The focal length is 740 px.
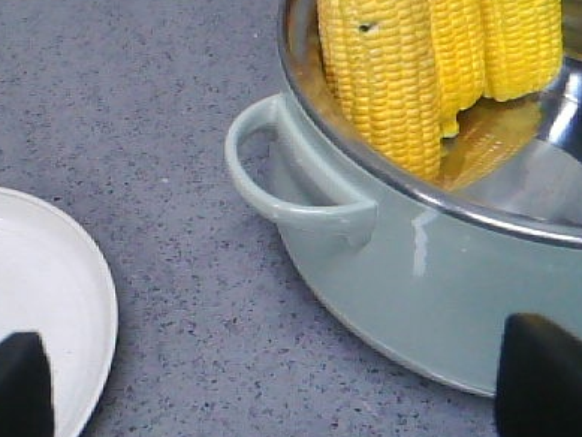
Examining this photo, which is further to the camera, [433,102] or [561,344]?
[433,102]

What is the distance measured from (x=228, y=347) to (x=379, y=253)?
0.386 feet

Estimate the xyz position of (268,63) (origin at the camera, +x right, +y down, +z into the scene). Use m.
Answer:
(-0.016, -0.108, 0.512)

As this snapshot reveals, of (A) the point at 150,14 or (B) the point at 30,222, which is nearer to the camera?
(B) the point at 30,222

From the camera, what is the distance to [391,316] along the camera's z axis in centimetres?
31.3

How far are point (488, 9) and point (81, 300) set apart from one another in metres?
0.25

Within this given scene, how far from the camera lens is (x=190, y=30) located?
21.09 inches

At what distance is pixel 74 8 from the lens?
55.5 cm

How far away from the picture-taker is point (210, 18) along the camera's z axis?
545mm

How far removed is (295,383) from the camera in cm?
36.2

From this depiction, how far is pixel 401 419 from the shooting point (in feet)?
1.15

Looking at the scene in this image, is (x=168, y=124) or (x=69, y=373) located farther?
(x=168, y=124)

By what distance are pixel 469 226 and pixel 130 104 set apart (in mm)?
296

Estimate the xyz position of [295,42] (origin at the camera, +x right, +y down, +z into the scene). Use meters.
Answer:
(0.002, -0.076, 0.317)

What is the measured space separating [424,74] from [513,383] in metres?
0.23

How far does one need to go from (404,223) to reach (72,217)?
0.23 metres

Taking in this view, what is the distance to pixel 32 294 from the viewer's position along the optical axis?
384mm

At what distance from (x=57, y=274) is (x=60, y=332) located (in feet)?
0.11

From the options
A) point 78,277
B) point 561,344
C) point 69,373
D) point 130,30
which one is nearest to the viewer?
point 561,344

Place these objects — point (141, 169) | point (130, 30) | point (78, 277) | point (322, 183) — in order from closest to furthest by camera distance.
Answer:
1. point (322, 183)
2. point (78, 277)
3. point (141, 169)
4. point (130, 30)

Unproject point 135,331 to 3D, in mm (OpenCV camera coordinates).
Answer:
(-80, 58, 380)

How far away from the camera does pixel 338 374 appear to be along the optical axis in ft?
1.20

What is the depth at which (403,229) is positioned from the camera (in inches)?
10.81
